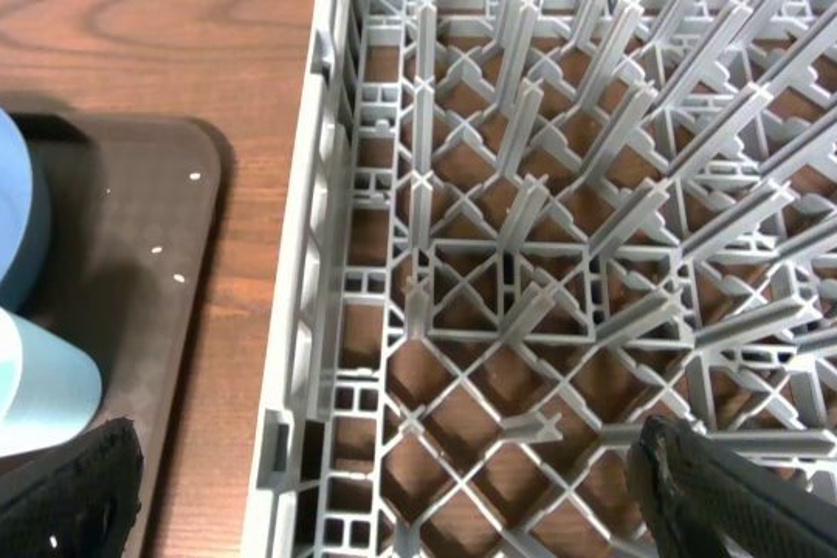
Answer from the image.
**Question:** you're the gripper. is the brown tray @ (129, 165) less than 0.8 metres from your fingertips? Answer in JSON.
**Answer:** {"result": true}

